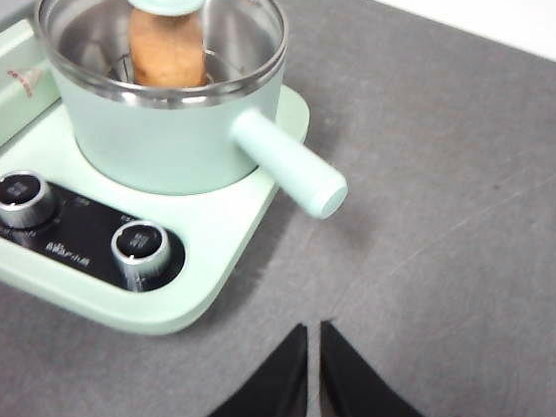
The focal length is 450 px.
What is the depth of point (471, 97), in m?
0.556
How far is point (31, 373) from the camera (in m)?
0.297
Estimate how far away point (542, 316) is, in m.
0.387
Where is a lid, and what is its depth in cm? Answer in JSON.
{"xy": [238, 20], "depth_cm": 33.2}
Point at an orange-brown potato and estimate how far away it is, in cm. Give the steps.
Location: (165, 49)
Edges: (130, 48), (202, 48)
Apparent size = 202 − 130 = 72 px
Real size ≈ 4.7 cm
Distance from the camera = focal length × real size ÷ apparent size = 450 × 4.7 ÷ 72 = 29.4 cm
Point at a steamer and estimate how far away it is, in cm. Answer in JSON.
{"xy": [174, 131], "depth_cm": 28.2}
